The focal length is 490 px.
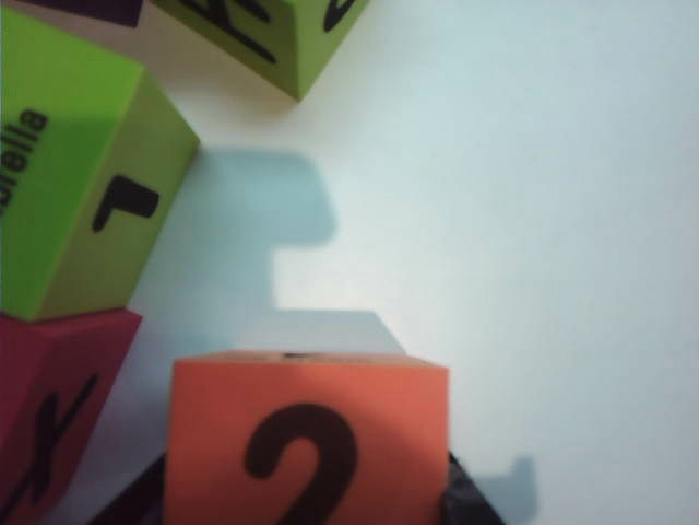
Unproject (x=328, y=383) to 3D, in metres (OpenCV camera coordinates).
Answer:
(-0.005, 0.021, 0.088)

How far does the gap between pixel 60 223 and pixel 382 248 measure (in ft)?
0.27

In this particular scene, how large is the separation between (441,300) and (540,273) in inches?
1.21

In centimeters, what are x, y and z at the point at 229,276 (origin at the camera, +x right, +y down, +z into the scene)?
(-3.6, 0.3, 13.8)

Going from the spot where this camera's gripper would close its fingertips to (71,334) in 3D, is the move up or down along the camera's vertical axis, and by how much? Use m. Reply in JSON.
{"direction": "up", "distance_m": 0.024}

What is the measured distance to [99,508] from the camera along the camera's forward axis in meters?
0.13

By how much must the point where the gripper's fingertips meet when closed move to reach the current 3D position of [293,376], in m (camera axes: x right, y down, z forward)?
(-0.002, -0.018, -0.007)

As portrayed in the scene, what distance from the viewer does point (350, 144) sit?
14.3 cm

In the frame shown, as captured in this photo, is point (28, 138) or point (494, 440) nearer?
point (28, 138)

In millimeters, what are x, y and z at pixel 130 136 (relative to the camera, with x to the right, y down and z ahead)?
(-44, -24, 96)

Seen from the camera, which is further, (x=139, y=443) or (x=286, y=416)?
(x=139, y=443)

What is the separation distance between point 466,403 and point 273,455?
0.244 ft

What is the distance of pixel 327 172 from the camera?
0.14 m

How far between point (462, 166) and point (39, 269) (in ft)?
0.36

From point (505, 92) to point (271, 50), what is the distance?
7.1 centimetres

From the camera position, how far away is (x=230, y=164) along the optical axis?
0.14m

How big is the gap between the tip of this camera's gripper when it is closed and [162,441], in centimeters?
6.0

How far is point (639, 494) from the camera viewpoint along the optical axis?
0.486 ft

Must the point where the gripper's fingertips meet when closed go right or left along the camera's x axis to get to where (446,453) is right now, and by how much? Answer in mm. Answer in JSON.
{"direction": "right", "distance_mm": 25}

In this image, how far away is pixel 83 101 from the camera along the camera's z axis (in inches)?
3.47

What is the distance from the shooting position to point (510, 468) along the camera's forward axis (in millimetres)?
144

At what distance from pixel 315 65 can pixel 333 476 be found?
0.327ft

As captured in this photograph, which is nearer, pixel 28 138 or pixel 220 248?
pixel 28 138

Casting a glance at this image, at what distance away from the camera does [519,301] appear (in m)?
0.15

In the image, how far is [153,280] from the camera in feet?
0.45
